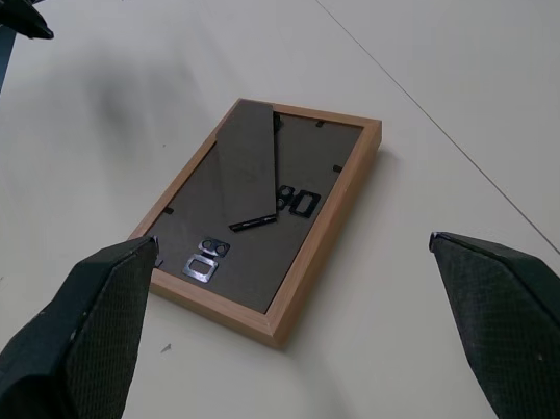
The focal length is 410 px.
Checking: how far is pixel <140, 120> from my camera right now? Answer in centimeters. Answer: approximately 37.7 centimeters
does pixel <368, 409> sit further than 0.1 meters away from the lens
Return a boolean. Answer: true
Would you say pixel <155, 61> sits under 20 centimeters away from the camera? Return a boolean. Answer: false
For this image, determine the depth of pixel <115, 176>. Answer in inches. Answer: approximately 13.2 inches
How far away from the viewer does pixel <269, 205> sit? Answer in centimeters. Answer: approximately 24.1 centimeters
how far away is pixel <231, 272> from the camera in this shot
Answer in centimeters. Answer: approximately 22.0 centimeters
